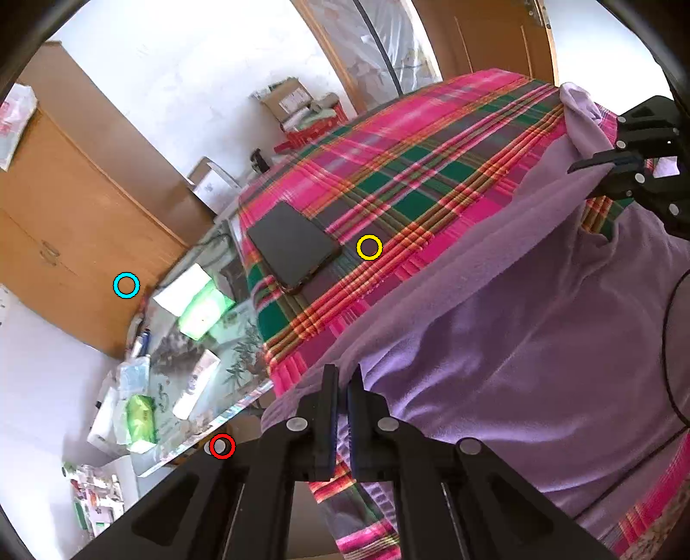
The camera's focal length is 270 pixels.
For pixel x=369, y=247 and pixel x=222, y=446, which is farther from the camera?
Pixel x=369, y=247.
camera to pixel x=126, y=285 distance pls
83.2 cm.
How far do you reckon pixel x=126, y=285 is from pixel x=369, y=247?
108.5 cm.
